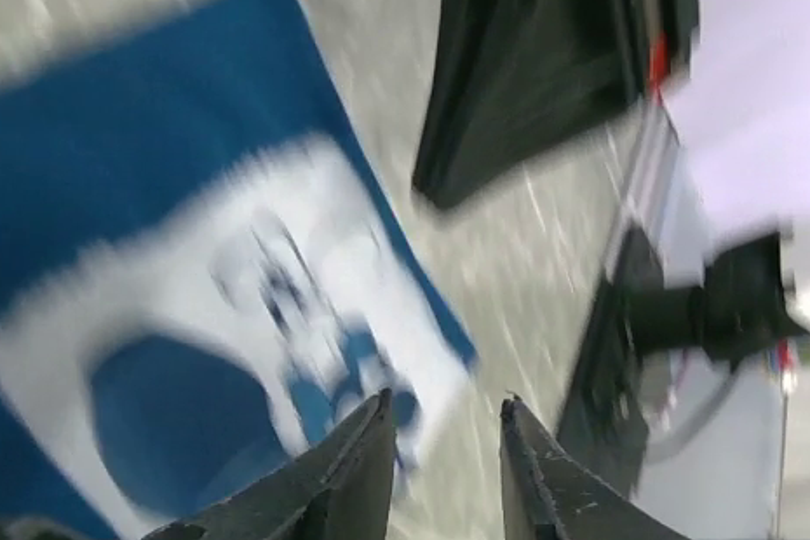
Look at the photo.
How much lateral travel brings the tool tip in line with the cloth located at (171,272)?
1. left 9.7 cm
2. right 9.7 cm

1. left 9.7 cm

how far forward along the tool axis is the cloth located at (171,272) relative to the finger tips
1. 15.9 cm
2. 8.0 cm

2. 8.0 cm

